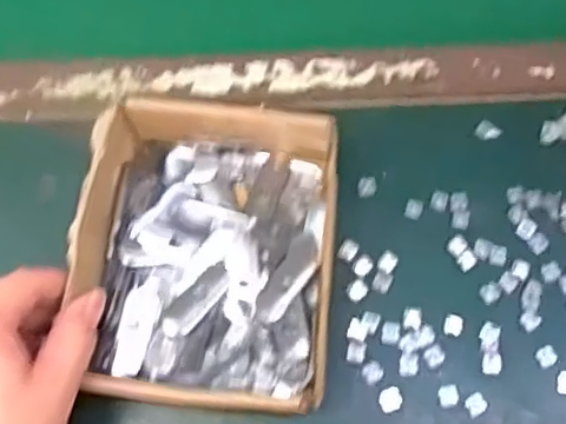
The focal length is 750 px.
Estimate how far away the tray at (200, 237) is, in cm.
44.2
